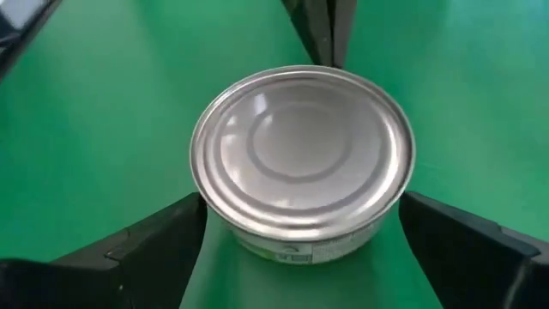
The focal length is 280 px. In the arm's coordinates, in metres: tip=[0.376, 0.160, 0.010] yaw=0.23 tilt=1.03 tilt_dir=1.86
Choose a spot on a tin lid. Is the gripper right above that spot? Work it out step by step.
Tin lid: pixel (302, 145)
Going straight down, the gripper lands at: (305, 203)
Offset right in the picture: about 0.001 m
Offset up in the picture: about 0.011 m
Picture right, in the arm's axes = (cos(yaw), sin(yaw)) = (cos(0.23), sin(0.23)) = (0.974, 0.228)
Picture up, in the arm's axes = (-sin(yaw), cos(yaw)) = (-0.228, 0.974)
Move = offset right * picture right + offset up * picture up = 0.001 * (0.974, 0.228) + 0.011 * (-0.228, 0.974) = (-0.002, 0.011) m
Target = tip + move = (0.376, 0.160) + (-0.002, 0.011) = (0.374, 0.171) m
Length of the move = sqrt((-0.002)^2 + 0.011^2) = 0.011 m
Lined up (within 0.02 m)? 0.011 < 0.02, so yes
